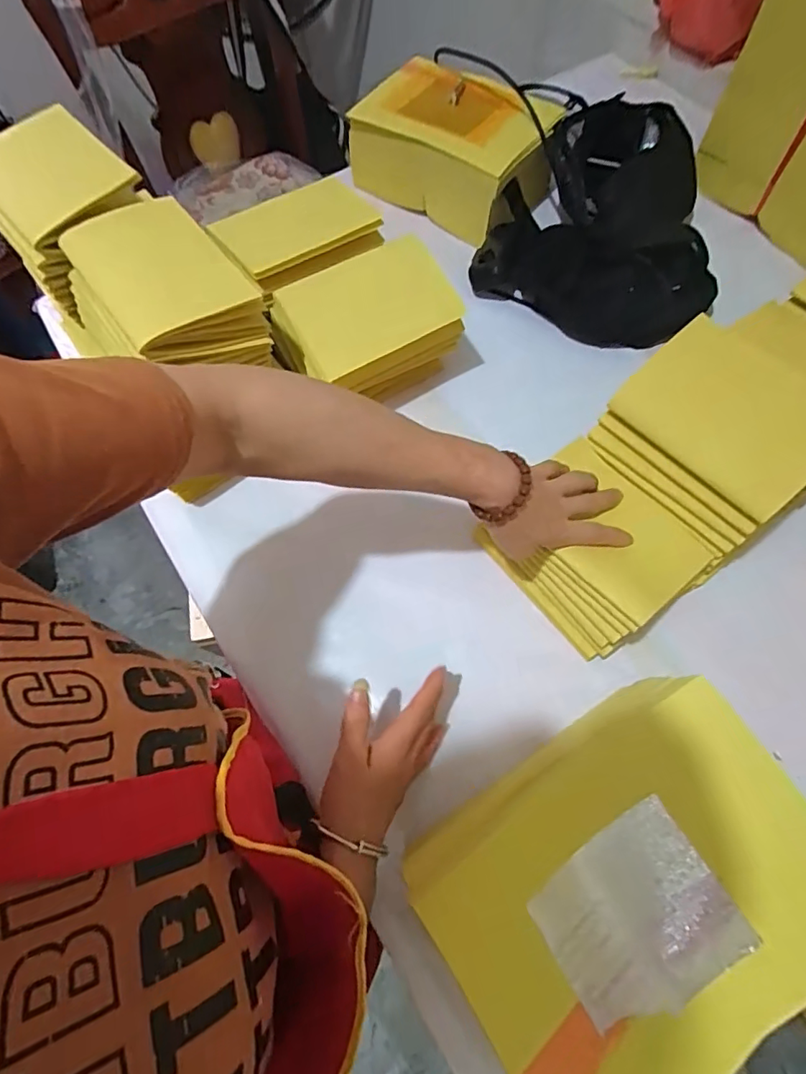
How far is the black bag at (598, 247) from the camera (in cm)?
66.3
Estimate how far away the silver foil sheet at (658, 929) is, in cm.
29.4
